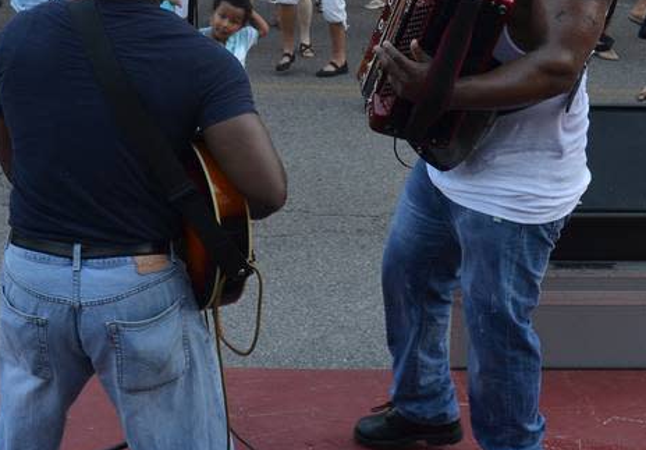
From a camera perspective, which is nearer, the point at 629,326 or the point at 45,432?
the point at 45,432

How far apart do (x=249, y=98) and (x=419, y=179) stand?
3.62 feet

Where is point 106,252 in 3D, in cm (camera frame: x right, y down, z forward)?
(-45, 6, 265)

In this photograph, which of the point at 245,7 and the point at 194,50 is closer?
the point at 194,50

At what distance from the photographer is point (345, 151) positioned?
7833 mm

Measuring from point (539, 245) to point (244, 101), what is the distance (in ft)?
3.74

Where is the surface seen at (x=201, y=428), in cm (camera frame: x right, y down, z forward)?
(-26, 44, 276)

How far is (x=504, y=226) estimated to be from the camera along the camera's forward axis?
3.32 meters

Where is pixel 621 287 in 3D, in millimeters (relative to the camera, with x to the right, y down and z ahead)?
(1083, 226, 4481)

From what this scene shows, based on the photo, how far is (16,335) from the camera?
9.10ft

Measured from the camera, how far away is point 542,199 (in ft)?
10.9

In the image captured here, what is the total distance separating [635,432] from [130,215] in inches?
88.5

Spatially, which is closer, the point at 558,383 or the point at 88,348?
the point at 88,348

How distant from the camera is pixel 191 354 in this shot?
108 inches

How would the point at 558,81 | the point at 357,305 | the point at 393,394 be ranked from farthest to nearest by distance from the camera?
the point at 357,305 → the point at 393,394 → the point at 558,81

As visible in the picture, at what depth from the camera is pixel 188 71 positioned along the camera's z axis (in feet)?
8.36

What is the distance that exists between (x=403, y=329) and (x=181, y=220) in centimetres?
130

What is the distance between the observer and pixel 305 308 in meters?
5.59

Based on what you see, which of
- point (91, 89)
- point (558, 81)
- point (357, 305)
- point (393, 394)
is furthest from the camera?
point (357, 305)

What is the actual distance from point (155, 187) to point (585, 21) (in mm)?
1223

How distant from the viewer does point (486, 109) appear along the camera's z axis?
3.15 m

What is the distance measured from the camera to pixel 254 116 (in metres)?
2.60

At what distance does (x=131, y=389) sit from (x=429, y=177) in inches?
48.1
